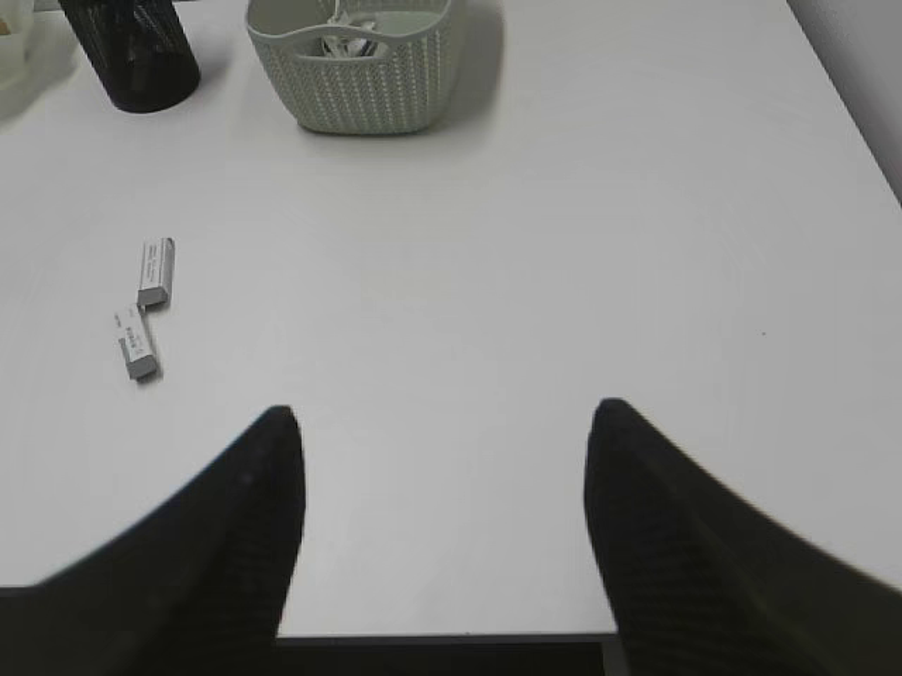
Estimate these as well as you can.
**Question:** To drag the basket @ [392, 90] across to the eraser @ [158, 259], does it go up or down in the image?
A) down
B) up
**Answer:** A)

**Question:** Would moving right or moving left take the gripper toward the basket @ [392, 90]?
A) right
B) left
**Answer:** B)

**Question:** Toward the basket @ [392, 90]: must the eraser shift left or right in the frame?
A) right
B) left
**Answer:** A)

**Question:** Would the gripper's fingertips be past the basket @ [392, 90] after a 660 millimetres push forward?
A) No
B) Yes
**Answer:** B)

